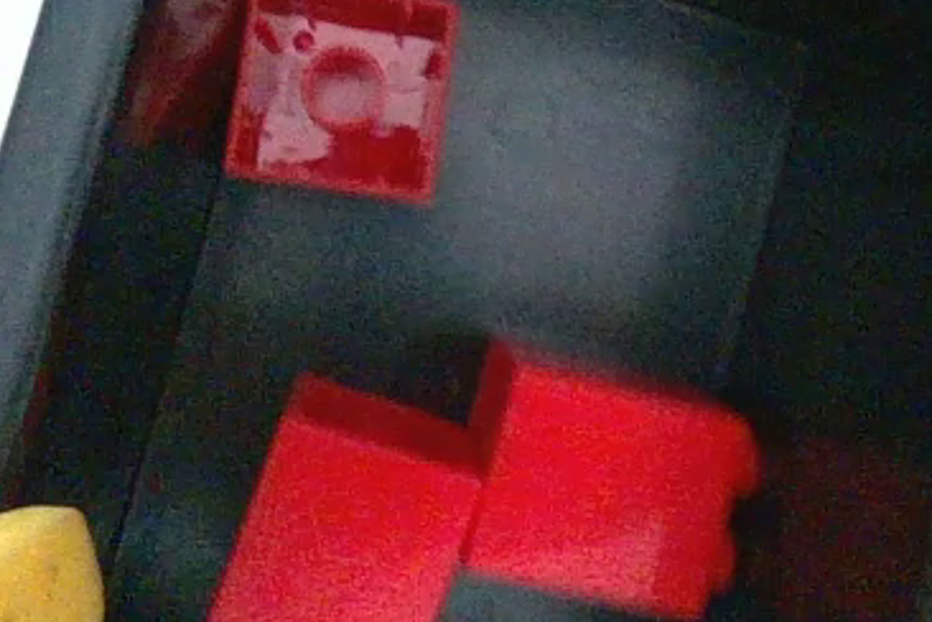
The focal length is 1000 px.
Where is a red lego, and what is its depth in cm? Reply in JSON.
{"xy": [617, 477], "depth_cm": 15.2}
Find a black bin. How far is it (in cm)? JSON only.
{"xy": [798, 26], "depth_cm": 18.1}
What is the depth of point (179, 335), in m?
0.172
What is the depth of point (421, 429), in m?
0.167
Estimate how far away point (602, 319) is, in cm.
18.5
